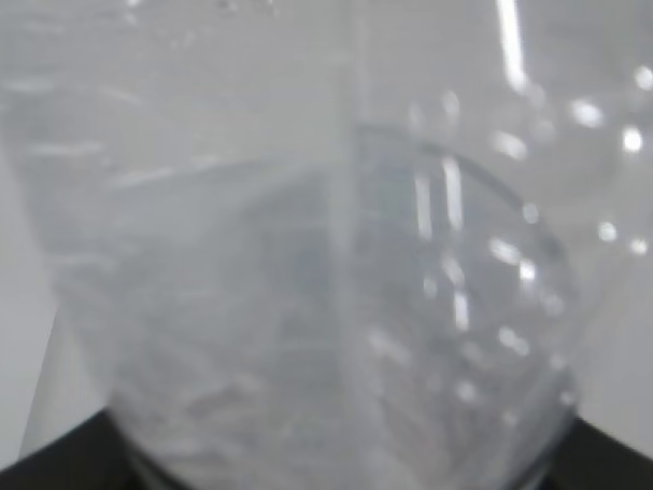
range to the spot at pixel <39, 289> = 46.7cm
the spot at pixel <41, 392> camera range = 47.0cm
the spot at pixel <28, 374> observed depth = 45.0cm
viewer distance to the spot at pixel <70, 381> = 47.1cm
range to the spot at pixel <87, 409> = 45.9cm
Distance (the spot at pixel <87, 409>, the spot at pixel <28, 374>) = 5.7cm
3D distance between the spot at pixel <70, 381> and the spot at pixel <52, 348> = 3.9cm
